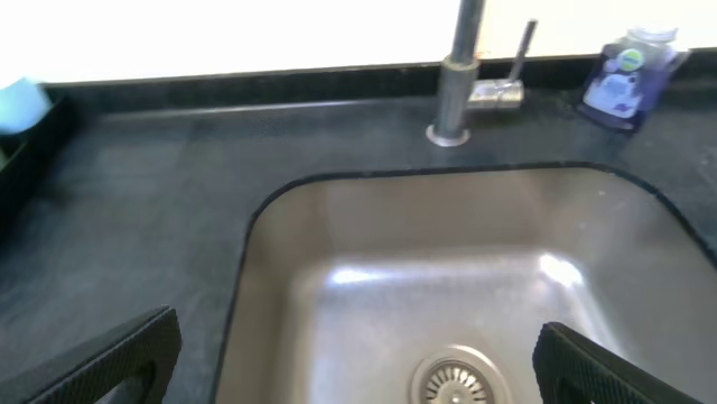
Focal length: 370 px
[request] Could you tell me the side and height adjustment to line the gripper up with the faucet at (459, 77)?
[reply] right 3.9 inches, up 0.6 inches
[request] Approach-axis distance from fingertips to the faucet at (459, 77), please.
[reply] 12.7 inches
